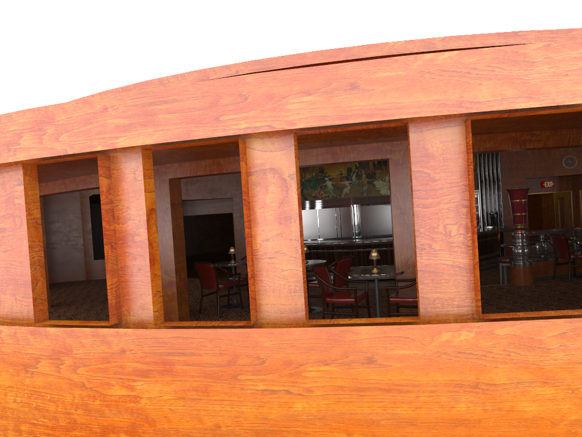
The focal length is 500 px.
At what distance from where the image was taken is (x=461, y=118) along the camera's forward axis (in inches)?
146

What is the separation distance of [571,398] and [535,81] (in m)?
2.20

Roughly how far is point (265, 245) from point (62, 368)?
2099 millimetres

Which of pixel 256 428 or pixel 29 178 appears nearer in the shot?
pixel 256 428

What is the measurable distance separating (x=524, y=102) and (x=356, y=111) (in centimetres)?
114

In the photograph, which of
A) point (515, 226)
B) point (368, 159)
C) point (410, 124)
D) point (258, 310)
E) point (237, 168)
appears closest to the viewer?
point (410, 124)

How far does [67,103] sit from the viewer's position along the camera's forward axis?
4.20m

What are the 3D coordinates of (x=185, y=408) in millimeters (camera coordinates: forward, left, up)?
(3984, 833, -1448)

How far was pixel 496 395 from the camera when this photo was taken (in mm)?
3540

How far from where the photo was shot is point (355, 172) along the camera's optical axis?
15.7 metres

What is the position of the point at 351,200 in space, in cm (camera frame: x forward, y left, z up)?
(1564, -188, 77)

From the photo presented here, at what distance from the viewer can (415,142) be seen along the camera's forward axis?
376cm

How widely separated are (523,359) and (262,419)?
1.94 meters

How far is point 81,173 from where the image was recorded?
7.54 m

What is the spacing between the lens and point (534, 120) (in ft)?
17.3

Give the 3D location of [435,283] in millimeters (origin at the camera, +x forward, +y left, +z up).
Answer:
(3773, -1083, -431)

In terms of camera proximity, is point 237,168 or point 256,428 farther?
point 237,168

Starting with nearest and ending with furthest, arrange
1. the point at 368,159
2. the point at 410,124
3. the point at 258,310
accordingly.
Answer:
the point at 410,124 → the point at 258,310 → the point at 368,159

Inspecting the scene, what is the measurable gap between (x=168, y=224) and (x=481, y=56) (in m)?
4.85

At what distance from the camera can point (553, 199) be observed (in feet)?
55.3

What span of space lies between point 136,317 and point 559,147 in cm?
537

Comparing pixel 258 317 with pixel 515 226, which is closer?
pixel 258 317

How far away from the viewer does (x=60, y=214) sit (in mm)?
13709
